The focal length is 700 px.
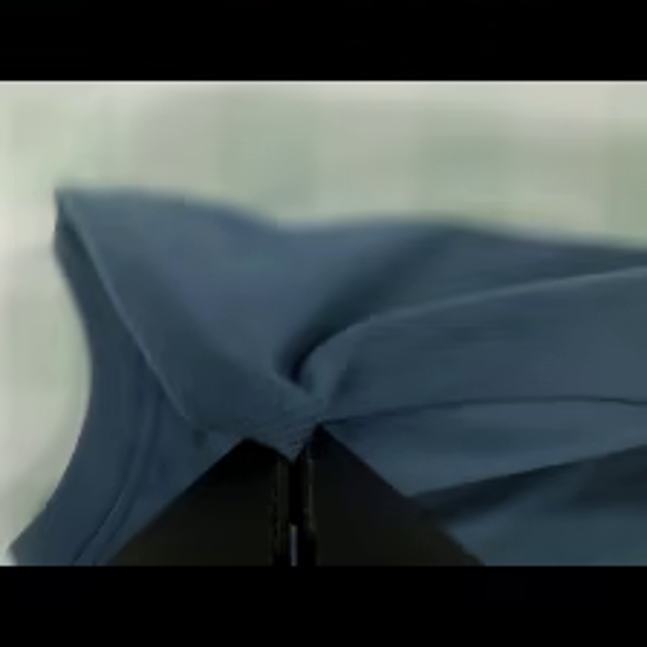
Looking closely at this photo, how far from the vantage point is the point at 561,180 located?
0.891 ft

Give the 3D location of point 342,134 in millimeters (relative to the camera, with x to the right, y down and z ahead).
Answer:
(16, -77, 265)

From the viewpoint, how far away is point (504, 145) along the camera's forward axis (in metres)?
0.269

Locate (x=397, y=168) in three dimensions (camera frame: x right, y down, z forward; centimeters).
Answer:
(3.7, -6.4, 26.7)

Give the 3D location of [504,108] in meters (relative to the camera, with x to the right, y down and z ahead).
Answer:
(0.078, -0.088, 0.268)

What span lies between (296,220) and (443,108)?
0.235 feet

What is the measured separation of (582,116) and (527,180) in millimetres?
33

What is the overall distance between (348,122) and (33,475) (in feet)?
0.594

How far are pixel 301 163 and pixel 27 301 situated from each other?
0.381ft

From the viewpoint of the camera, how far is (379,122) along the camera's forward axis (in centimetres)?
26.6

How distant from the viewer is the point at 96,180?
0.258 m

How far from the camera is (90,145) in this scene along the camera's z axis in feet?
0.842

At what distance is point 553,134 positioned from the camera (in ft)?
0.888

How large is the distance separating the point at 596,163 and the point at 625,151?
0.035 ft

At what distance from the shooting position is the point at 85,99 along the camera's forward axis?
25.5 cm

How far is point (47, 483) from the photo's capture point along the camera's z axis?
0.266 metres

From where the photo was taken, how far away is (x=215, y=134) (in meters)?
0.260

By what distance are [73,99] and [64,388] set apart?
0.353ft
